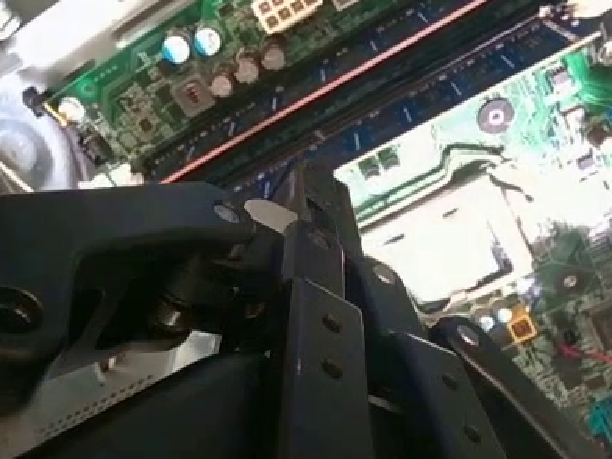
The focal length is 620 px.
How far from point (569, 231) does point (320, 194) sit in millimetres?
124

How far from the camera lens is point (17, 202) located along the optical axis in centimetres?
8.3

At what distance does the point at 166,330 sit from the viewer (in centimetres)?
10.4

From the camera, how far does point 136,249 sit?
0.092 m

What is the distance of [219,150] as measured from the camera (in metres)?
0.173

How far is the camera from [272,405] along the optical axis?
2.95 inches

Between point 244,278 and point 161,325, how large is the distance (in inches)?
0.64

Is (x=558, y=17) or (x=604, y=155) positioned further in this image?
(x=604, y=155)

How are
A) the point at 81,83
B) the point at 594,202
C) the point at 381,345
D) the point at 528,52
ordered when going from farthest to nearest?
1. the point at 594,202
2. the point at 81,83
3. the point at 528,52
4. the point at 381,345

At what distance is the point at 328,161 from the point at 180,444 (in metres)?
0.123

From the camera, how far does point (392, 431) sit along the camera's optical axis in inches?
3.45

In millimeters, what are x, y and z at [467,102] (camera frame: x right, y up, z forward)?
(43, 34, 165)

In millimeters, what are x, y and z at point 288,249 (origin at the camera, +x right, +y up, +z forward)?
(-3, -4, 113)

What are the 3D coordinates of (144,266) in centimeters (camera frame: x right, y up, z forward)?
(-2.6, -0.6, 9.8)

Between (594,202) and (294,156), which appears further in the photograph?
(594,202)

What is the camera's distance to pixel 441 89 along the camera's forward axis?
0.576ft

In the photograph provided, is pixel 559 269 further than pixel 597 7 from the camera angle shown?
Yes

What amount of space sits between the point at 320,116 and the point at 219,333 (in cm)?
10.1

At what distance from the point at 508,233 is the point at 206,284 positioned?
0.145 meters

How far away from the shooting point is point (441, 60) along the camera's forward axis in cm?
18.6

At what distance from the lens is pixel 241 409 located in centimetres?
7.8

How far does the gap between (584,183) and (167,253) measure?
6.61 inches

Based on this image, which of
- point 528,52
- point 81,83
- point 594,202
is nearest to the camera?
point 528,52
